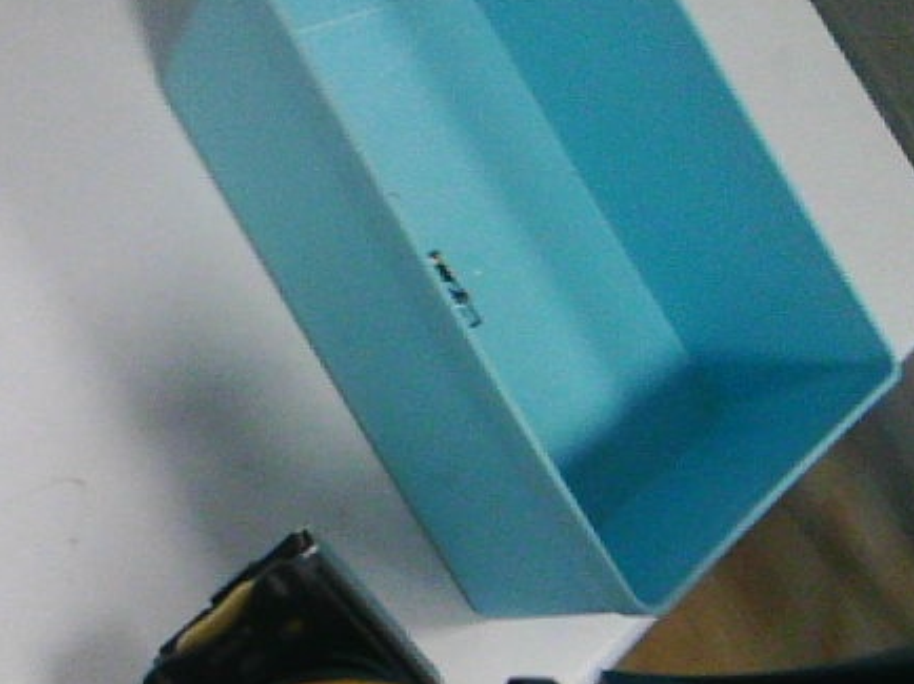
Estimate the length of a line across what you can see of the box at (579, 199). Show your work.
Physical span ≈ 24.5 cm
Opposite edges: (321, 355), (738, 104)
Span in the image = √((738 − 321)² + (355 − 104)²) = 487 px
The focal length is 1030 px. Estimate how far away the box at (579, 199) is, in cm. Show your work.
Distance = focal length × physical span / span in the image = 1030 × 24.5 / 487 = 51.8 cm
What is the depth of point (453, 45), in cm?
54.4
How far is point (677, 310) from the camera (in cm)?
58.3
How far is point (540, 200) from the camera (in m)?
0.554
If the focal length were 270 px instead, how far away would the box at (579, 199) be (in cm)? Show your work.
Distance = focal length × physical span / span in the image = 270 × 24.5 / 487 = 13.6 cm
